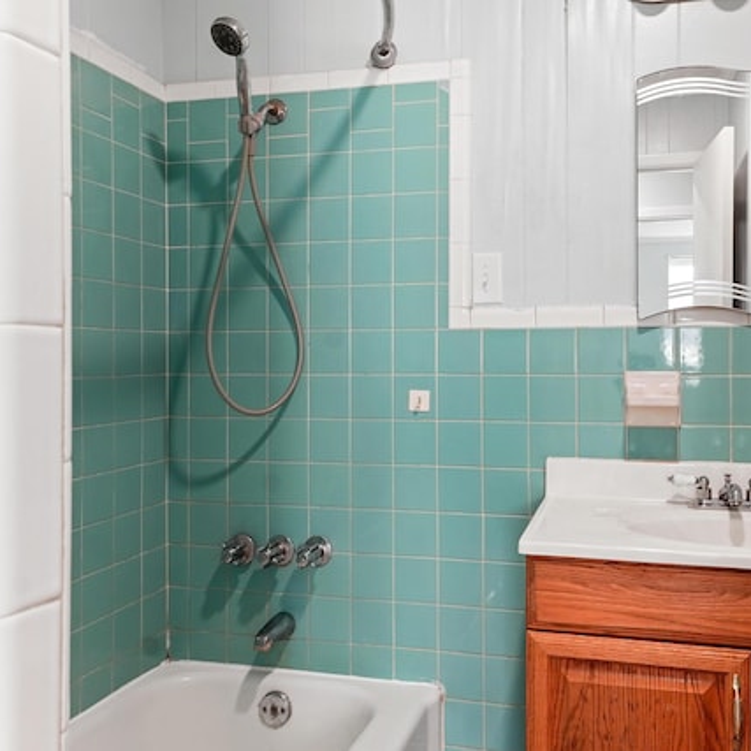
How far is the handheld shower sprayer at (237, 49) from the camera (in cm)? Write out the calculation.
Opposite edges: (218, 17), (268, 125)
Actual size ≈ 27.9 cm
Size in the image = √((268 − 218)² + (125 − 17)²) = 119 px
Focal length ≈ 720 px
Depth = focal length × actual size / size in the image = 720 × 27.9 / 119 = 168.8 cm
